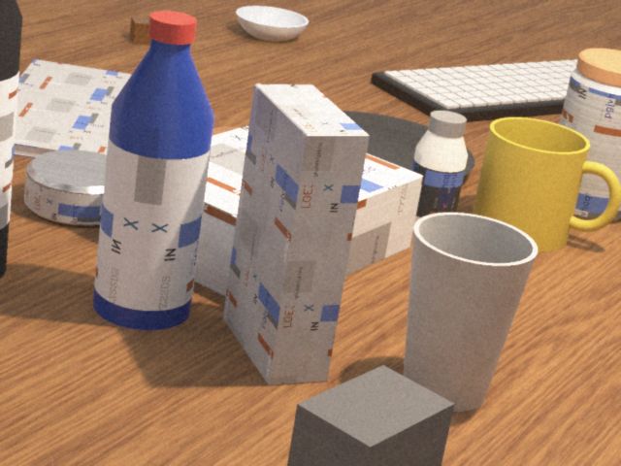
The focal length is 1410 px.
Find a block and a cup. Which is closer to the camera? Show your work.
Block: pixel (140, 31), depth ≈ 155.9 cm
Cup: pixel (463, 302), depth ≈ 88.0 cm
Comparison: 88.0 < 155.9
Closer: cup
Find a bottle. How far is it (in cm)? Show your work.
Position in the image: (441, 163)
Edges: (413, 163), (463, 173)
Apparent span = √((463 − 413)² + (173 − 163)²) = 51 px
Actual span ≈ 4.2 cm
Depth = focal length × actual span ÷ apparent span = 1410 × 4.2 ÷ 51 = 116.1 cm
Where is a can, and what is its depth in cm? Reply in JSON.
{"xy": [66, 187], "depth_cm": 108.2}
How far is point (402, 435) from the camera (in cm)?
76.9
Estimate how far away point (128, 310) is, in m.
0.95
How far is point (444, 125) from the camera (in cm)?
115.2
